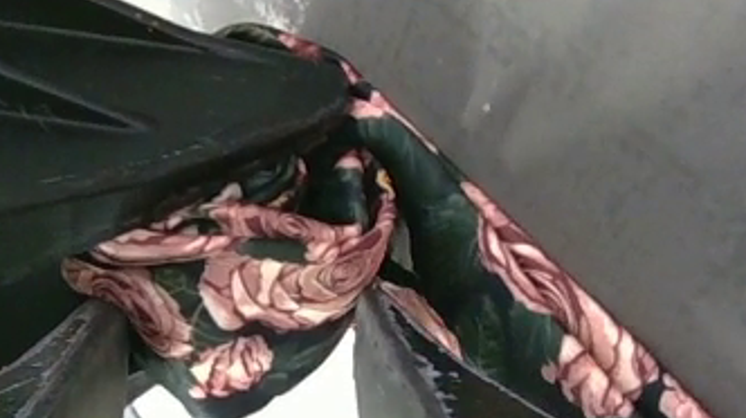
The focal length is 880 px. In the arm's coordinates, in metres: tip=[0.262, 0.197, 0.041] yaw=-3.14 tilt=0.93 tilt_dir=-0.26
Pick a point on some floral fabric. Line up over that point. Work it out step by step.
Floral fabric: pixel (241, 288)
Going straight down, the gripper lands at: (374, 236)
Error right in the image ≈ 0.006 m, after correcting for the viewing angle (in raw pixels, the point is left of the landing spot)
Error up in the image ≈ 0.012 m, after correcting for the viewing angle (in raw pixels, the point is below the landing spot)
Image right, in the arm's axes = (cos(yaw), sin(yaw)) = (cos(-3.14), sin(-3.14)) = (-1.000, -0.002)
Image up, in the arm's axes = (-sin(yaw), cos(yaw)) = (0.002, -1.000)
Move = error right × image right + error up × image up = 0.006 × (-1.000, -0.002) + 0.012 × (0.002, -1.000) = (-0.006, -0.012) m
Goal = tip + move = (0.262, 0.197) + (-0.006, -0.012) = (0.256, 0.185) m
Length of the move = √((-0.006)² + (-0.012)²) = 0.013 m
Lined up already (within 0.02 m)? 0.013 < 0.02, so yes
